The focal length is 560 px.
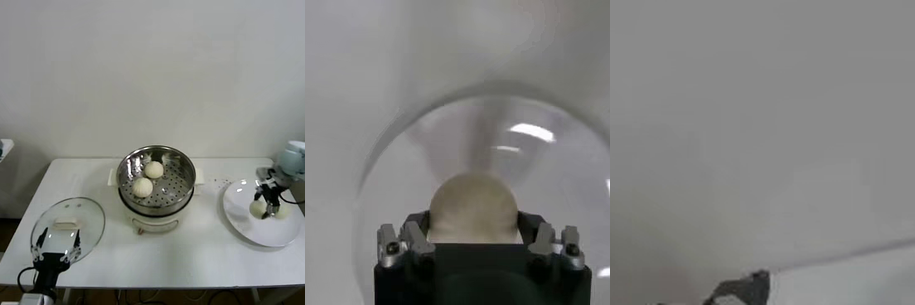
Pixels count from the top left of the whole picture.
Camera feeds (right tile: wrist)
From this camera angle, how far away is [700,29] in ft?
2.416

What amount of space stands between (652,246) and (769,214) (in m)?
0.178

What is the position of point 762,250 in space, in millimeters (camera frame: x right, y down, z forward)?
(3, 138, 797)

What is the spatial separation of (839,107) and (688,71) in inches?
8.05

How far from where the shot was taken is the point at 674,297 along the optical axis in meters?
0.844

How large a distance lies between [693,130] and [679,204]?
0.110 m

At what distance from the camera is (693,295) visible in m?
0.838

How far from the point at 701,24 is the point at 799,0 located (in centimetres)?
13.0

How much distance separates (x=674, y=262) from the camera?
829mm

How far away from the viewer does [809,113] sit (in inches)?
28.91

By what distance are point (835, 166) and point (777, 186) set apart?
8.4cm

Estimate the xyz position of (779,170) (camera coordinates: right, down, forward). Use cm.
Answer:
(2.6, 2.5, 76.2)

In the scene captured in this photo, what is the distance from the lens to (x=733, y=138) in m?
0.764

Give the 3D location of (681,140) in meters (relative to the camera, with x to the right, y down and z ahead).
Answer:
(-0.106, -0.016, 0.780)

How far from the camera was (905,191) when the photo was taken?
733 millimetres

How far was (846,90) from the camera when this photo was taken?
71.6 centimetres

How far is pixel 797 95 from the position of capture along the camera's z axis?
0.731 m
